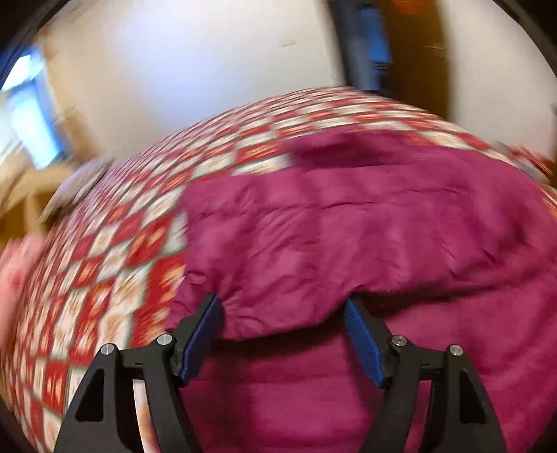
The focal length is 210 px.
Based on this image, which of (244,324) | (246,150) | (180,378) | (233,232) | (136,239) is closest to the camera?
(180,378)

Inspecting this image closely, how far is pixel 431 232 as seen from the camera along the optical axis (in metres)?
0.122

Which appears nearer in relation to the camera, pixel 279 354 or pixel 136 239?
pixel 279 354

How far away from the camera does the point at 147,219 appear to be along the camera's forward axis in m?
0.329

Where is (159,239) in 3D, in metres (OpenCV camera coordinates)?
(-0.176, -0.001, 0.277)

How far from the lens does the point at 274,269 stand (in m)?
0.125

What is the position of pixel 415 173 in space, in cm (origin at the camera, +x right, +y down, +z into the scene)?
(12.5, -6.2, 16.3)

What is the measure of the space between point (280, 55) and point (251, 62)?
24.9 centimetres

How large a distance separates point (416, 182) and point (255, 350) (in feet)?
0.606

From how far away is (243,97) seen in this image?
4.840ft

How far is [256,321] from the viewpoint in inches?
4.40

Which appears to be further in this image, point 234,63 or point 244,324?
point 234,63

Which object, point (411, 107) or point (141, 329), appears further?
point (411, 107)

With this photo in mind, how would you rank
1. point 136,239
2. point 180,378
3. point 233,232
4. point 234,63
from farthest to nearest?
point 234,63 → point 136,239 → point 233,232 → point 180,378

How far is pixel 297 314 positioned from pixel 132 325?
0.650ft

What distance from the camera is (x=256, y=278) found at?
0.411ft

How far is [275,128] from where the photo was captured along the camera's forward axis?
1.443ft

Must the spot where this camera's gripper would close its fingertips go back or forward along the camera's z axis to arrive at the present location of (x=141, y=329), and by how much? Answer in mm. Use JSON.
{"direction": "forward", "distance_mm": 48}

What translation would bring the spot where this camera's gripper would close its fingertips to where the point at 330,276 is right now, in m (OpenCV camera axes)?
(0.028, -0.015, -0.014)

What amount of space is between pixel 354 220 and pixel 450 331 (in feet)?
0.334

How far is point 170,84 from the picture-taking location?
3.988ft

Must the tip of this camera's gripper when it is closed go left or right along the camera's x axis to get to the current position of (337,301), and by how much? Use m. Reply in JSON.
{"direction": "right", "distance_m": 0.030}

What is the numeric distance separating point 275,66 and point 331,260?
1903 mm

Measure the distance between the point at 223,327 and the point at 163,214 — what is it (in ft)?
0.922

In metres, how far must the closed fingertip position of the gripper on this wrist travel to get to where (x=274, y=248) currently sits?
0.030

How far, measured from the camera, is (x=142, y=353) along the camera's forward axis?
0.201ft

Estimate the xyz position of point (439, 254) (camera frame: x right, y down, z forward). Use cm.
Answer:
(10.2, 0.9, 11.1)
